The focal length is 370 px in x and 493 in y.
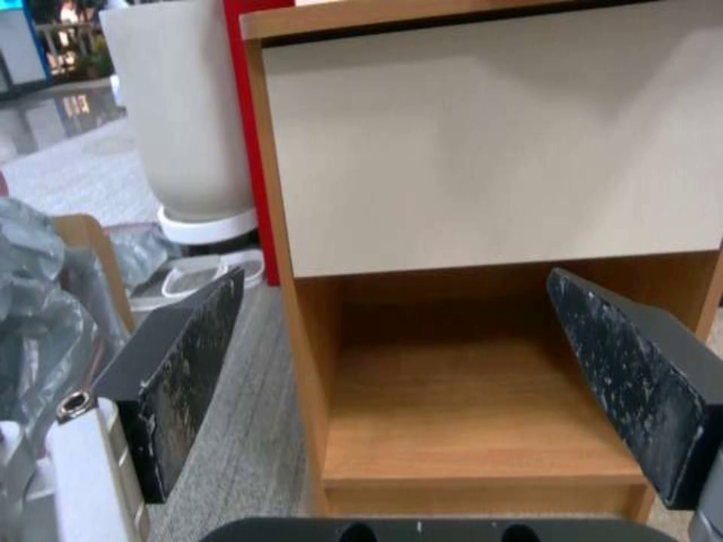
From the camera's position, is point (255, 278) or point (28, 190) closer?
point (255, 278)

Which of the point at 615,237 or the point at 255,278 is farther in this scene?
the point at 255,278

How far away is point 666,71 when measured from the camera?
252mm

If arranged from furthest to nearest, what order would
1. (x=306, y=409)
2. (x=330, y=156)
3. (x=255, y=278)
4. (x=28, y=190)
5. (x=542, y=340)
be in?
(x=28, y=190) > (x=255, y=278) > (x=542, y=340) > (x=306, y=409) > (x=330, y=156)

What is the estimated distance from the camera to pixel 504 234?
311 mm

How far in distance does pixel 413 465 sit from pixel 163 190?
2.707 ft

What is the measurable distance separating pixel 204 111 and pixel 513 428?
0.810 m

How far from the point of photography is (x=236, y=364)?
0.705 meters

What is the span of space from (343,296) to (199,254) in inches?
21.18

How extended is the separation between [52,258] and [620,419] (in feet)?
2.424

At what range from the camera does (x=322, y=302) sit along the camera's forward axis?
47.6 centimetres

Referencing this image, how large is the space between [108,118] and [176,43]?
306.2 centimetres

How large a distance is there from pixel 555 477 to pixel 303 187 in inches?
14.45

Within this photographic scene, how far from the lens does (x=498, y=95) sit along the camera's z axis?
0.268m

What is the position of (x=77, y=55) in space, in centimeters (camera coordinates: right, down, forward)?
(-369.4, -210.2, 474.0)

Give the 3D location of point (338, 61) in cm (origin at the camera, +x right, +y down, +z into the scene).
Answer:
(-1.7, -11.3, 26.4)

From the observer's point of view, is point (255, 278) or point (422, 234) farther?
point (255, 278)

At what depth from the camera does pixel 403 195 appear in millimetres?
302

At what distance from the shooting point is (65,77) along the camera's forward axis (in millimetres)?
4705

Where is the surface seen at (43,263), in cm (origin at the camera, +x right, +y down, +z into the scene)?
(-49.2, -0.8, 56.2)

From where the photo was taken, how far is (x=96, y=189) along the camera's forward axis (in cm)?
170.4

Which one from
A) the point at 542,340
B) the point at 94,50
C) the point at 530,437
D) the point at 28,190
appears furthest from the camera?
the point at 94,50

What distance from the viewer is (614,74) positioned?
0.842 feet
